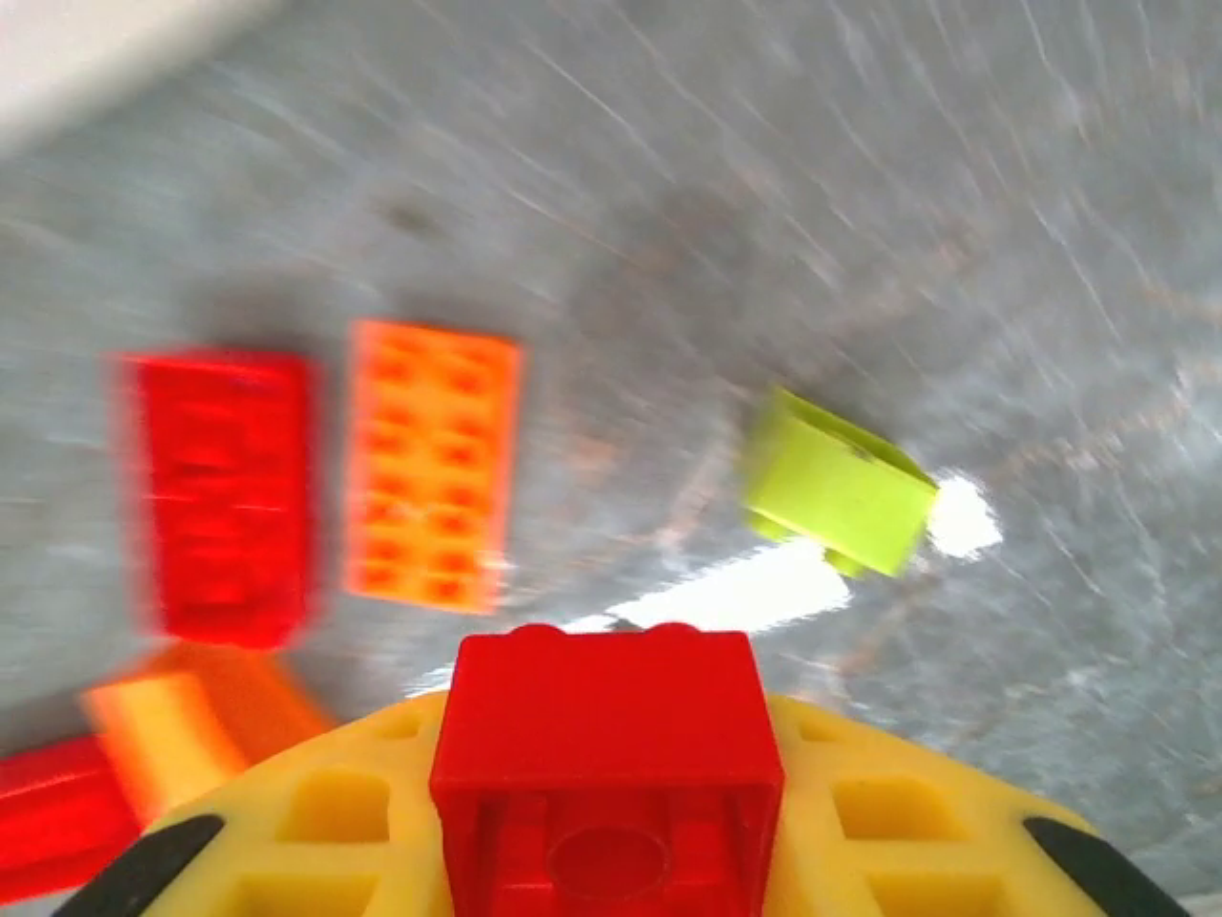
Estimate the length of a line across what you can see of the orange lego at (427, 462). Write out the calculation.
Real size ≈ 6.3 cm
Endpoints: (415, 602), (440, 330)
Apparent size = √((440 − 415)² + (602 − 330)²) = 273 px
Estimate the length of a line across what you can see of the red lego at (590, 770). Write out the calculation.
Real size ≈ 2.9 cm
Endpoints: (432, 770), (781, 770)
Apparent size = 781 − 432 = 349 px
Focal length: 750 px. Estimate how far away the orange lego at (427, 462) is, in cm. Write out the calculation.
Depth = focal length × real size / apparent size = 750 × 6.3 / 273 = 17.3 cm
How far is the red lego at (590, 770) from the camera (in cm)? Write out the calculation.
Depth = focal length × real size / apparent size = 750 × 2.9 / 349 = 6.2 cm
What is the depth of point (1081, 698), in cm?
17.6
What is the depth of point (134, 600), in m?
0.192
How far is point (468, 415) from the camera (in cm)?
16.0
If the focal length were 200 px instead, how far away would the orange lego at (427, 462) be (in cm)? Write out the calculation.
Depth = focal length × real size / apparent size = 200 × 6.3 / 273 = 4.6 cm
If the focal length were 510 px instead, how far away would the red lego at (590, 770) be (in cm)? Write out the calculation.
Depth = focal length × real size / apparent size = 510 × 2.9 / 349 = 4.2 cm
